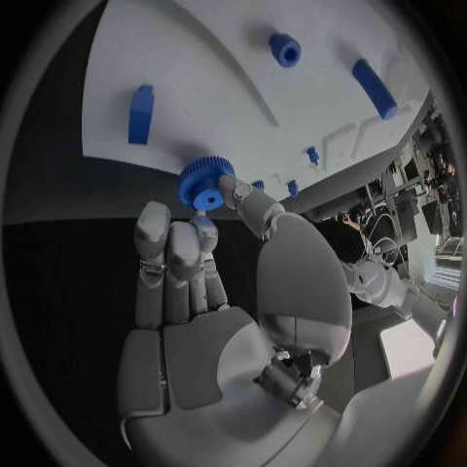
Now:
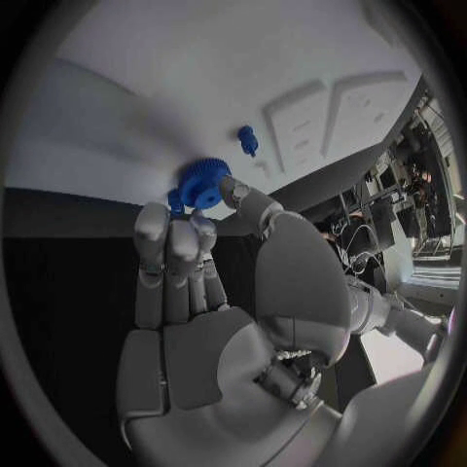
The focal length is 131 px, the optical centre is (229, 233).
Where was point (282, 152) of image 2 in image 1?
[328, 160]
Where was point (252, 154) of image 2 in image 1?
[316, 164]
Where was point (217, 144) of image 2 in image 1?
[295, 155]
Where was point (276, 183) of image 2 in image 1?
[318, 178]
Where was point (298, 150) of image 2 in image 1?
[337, 158]
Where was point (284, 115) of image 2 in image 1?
[334, 142]
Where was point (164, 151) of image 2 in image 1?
[268, 157]
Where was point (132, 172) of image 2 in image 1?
[242, 167]
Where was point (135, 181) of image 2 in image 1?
[239, 173]
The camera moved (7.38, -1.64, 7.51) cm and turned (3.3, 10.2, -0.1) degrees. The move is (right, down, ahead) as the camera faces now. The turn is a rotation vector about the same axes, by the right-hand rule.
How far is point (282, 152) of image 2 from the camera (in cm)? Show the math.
In image 1: (328, 160)
Lens distortion: too large to triangulate
Estimated depth ≈ 12.6 cm
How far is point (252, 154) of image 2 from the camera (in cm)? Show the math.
In image 1: (316, 164)
Lens distortion: too large to triangulate
Estimated depth ≈ 9.7 cm
